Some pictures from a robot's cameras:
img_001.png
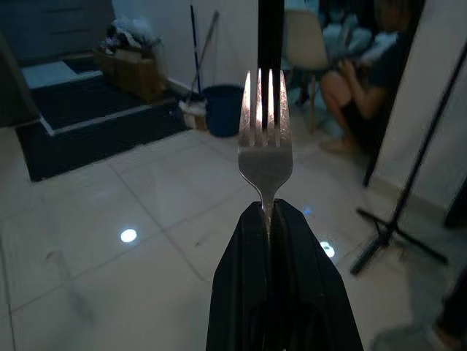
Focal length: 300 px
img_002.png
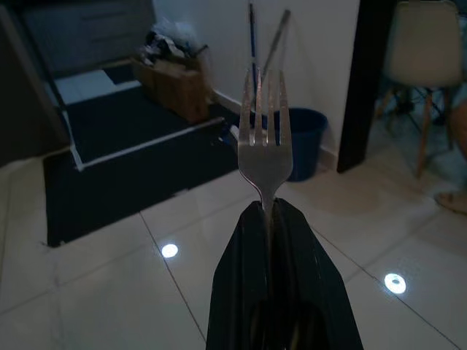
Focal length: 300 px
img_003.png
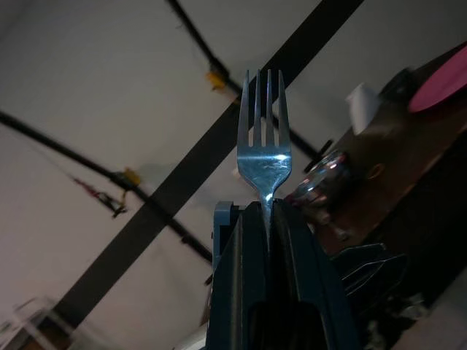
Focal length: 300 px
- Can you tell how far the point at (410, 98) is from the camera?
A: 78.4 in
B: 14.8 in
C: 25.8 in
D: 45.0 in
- C
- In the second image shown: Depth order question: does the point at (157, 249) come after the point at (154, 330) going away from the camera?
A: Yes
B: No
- A
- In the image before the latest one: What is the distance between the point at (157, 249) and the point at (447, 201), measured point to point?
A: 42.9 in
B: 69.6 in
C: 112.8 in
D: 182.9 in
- A
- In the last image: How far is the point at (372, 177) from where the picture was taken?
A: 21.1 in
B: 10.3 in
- A
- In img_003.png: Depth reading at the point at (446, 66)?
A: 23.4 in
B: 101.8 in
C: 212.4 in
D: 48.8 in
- A
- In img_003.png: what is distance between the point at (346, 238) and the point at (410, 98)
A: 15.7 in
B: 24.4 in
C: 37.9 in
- A
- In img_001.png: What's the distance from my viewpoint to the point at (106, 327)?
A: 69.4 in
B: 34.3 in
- B
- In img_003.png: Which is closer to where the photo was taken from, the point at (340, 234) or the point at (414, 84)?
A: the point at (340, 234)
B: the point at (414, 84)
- A
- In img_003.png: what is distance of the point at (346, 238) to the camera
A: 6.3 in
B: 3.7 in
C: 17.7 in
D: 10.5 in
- C
